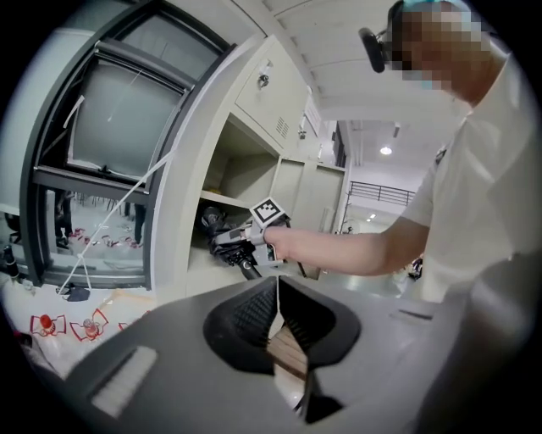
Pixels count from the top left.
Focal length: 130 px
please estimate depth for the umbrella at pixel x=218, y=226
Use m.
0.346

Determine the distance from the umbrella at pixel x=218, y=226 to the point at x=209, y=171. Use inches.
17.6

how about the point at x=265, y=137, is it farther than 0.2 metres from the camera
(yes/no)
yes

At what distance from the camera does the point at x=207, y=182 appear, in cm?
65.2

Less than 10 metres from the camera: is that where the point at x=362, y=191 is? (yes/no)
yes

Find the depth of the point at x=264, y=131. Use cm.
37.3

